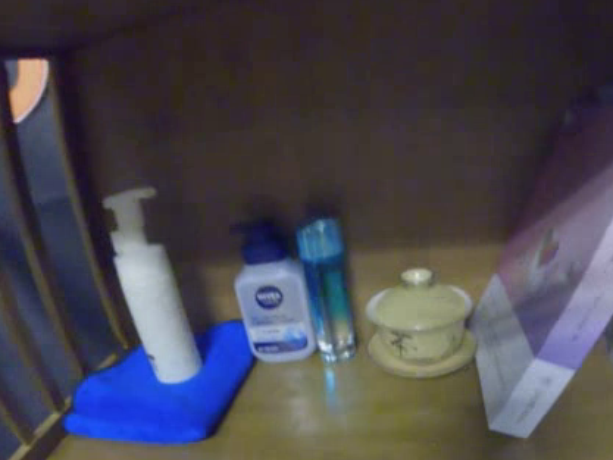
depth check: the point at <291, 274> vs the folded blue cloth located at <158, 401>, which is farther
(a) the folded blue cloth located at <158, 401> (b) the point at <291, 274>

b

What is the distance between the camera and the point at <30, 453>?
(a) 28.3 centimetres (b) 61.9 centimetres

a

Tell me the distance between the slim blue bottle located at <327, 287> and the point at <291, 274>.
(a) 5.4 centimetres (b) 1.1 centimetres (c) 1.9 centimetres (d) 3.2 centimetres

d

Say the depth of the saucer located at <404, 368>.
(a) 34.5 centimetres (b) 18.2 centimetres

a

depth of the slim blue bottle located at <327, 287>
(a) 21.8 centimetres (b) 39.0 centimetres (c) 69.7 centimetres (d) 124.7 centimetres

b

how far away is the dark blue cap located at <263, 244> from the camera in this shot
(a) 20.1 centimetres (b) 10.4 centimetres (c) 75.3 centimetres (d) 38.9 centimetres

d

